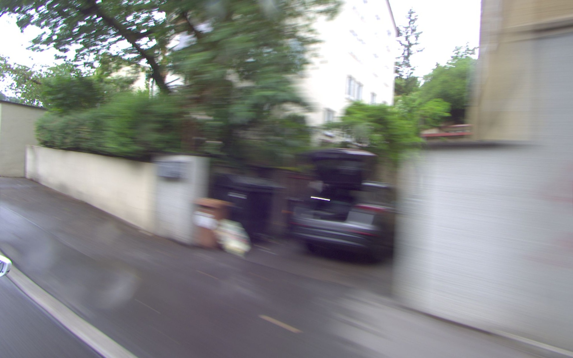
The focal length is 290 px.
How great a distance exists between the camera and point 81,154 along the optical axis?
8343 millimetres

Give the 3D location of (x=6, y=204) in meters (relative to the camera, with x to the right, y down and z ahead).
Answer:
(-6.84, 0.41, 7.16)

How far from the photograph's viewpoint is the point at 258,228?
6327 millimetres

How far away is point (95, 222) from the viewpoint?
6.40m

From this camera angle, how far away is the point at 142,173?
20.5 feet

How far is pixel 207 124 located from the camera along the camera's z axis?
5.84 meters

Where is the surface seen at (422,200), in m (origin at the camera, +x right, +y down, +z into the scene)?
(1.57, 0.15, 3.43)

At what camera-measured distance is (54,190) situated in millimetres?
10023

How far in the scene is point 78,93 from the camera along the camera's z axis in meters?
10.4

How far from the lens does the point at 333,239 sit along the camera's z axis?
5.21 m

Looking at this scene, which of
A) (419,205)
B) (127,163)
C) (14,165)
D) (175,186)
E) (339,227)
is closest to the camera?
(419,205)

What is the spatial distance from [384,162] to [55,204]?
471 inches

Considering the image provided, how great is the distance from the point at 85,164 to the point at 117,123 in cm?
322

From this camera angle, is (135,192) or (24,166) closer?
(135,192)

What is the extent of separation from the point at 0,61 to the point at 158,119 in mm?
21838

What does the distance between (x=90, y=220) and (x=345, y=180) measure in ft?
18.4

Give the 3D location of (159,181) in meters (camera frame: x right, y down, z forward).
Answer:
(-2.61, -0.11, 5.98)

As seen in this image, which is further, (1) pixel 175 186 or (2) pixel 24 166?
(2) pixel 24 166

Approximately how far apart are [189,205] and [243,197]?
40.8 inches

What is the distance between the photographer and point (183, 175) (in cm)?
550

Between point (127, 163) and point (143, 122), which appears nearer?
point (143, 122)

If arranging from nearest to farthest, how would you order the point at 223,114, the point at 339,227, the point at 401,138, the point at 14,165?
1. the point at 339,227
2. the point at 223,114
3. the point at 401,138
4. the point at 14,165

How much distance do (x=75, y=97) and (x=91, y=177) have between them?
4205 millimetres
